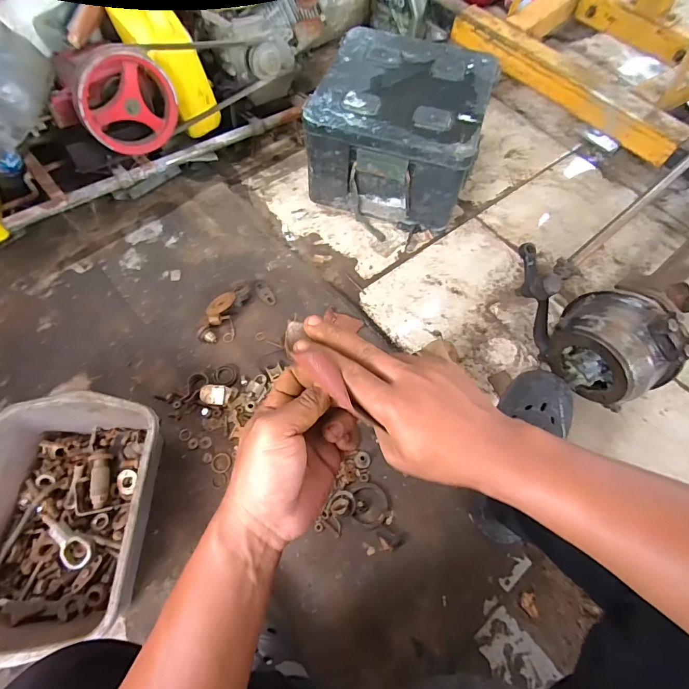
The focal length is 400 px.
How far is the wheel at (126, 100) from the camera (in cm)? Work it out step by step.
Endpoints: (125, 45), (126, 156)
Real size ≈ 21.9 cm
Apparent size = √((126 − 125)² + (156 − 45)²) = 111 px
Depth = focal length × real size ÷ apparent size = 400 × 21.9 ÷ 111 = 78.9 cm
